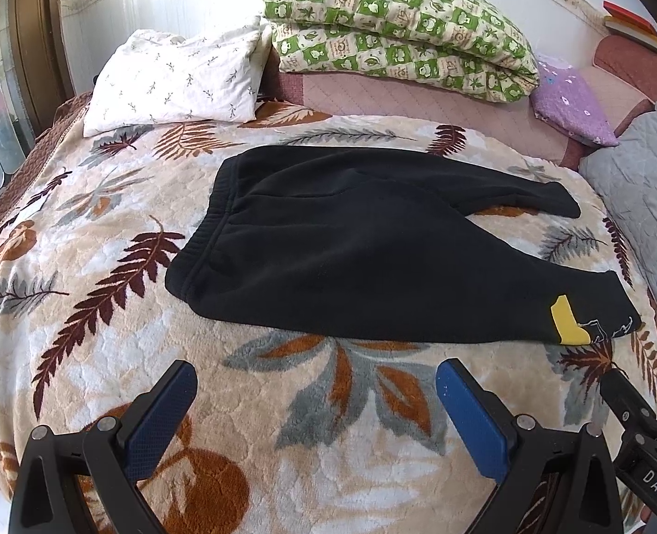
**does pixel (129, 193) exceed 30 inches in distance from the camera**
no

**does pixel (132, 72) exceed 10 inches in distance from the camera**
yes

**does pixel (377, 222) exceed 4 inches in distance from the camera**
yes

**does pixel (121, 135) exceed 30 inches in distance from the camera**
no

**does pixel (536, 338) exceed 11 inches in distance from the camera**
no

